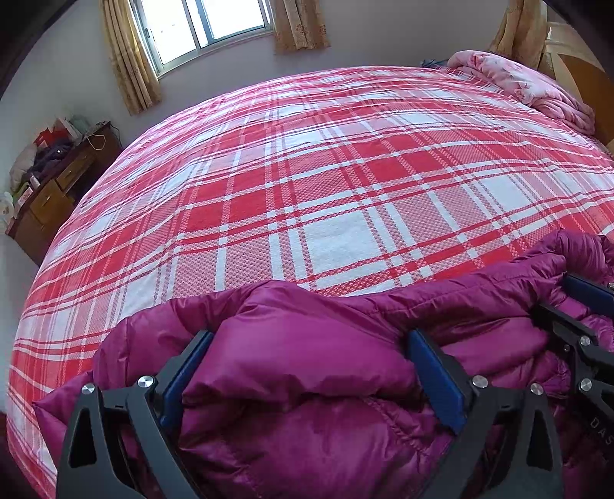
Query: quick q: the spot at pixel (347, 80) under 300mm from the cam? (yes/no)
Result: no
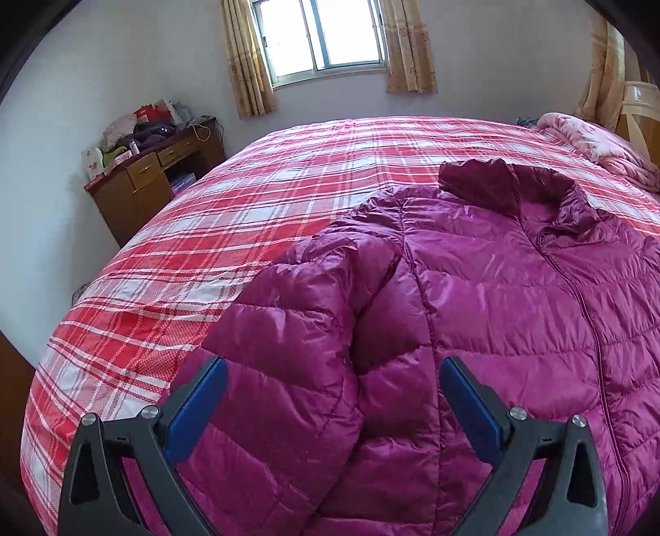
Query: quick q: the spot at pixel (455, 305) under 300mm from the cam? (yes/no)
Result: yes
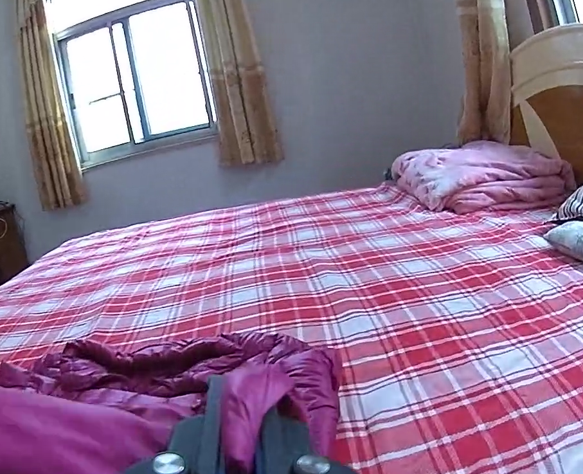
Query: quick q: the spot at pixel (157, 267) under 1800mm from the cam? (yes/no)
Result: yes
